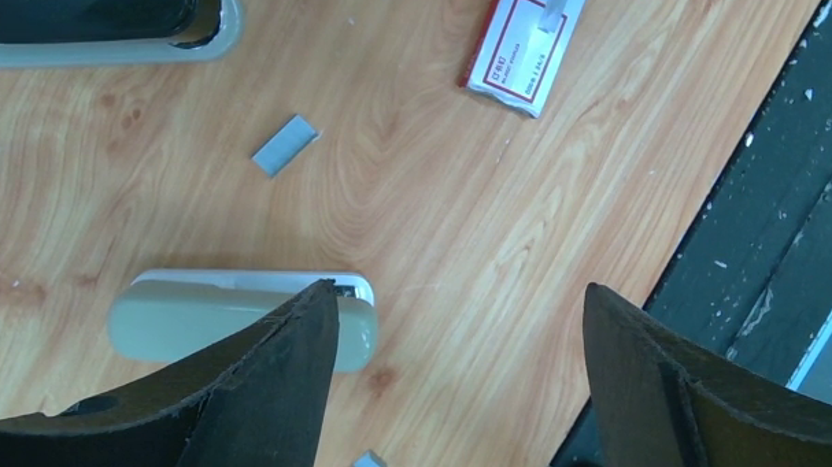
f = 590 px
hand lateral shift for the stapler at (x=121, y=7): 107 mm left
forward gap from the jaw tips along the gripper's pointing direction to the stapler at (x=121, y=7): 88 mm
